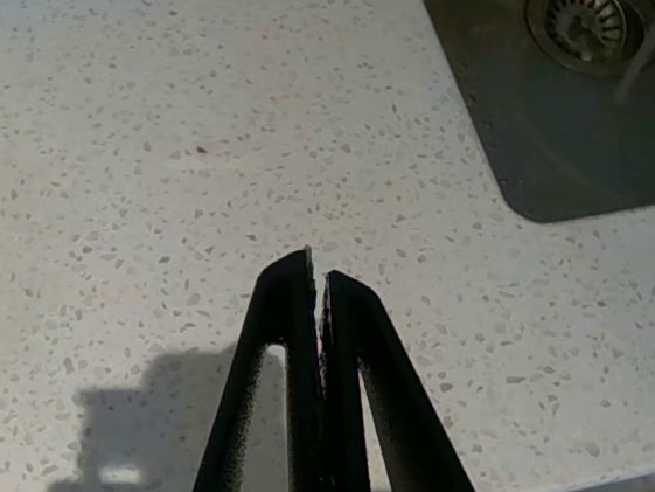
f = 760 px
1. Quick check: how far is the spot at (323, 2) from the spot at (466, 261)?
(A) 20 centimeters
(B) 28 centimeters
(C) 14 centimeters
C
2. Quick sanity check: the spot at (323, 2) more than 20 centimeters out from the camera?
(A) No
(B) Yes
B
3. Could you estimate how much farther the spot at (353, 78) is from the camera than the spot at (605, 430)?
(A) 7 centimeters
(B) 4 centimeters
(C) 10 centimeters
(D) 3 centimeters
A
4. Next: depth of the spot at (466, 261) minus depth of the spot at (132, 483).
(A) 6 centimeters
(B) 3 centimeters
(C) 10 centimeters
A
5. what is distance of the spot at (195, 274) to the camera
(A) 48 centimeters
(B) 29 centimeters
B
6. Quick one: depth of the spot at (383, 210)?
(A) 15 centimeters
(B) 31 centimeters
B
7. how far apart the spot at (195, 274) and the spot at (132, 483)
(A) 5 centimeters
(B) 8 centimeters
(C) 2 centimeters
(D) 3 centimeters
B
